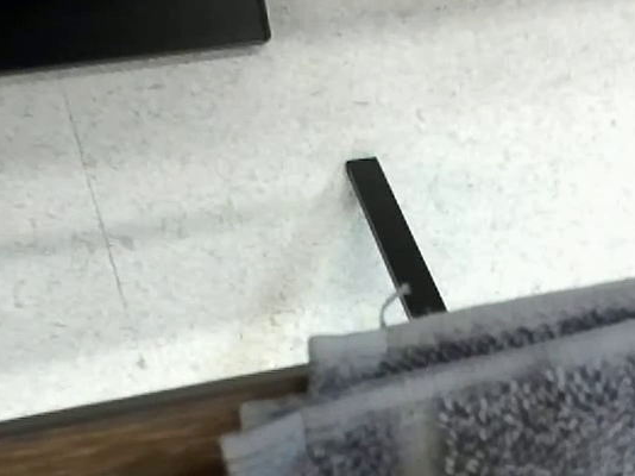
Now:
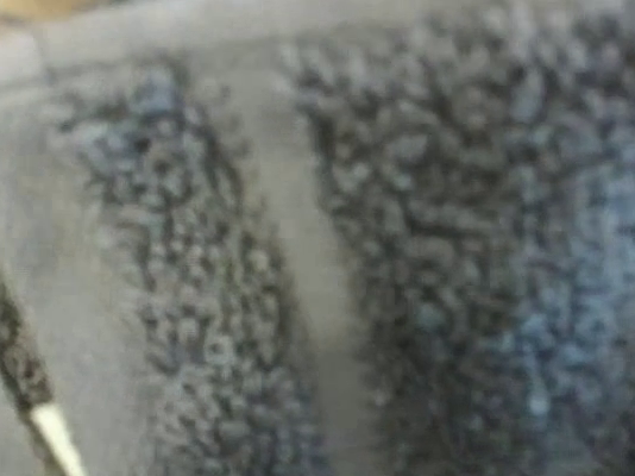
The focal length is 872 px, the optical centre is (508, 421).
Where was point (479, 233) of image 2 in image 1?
moved
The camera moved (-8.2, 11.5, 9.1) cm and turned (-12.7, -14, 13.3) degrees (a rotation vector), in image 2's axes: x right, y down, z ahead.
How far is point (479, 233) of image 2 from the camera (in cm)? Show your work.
Match in image 1: it moved, so can't triangulate
Depth ≈ 10.9 cm
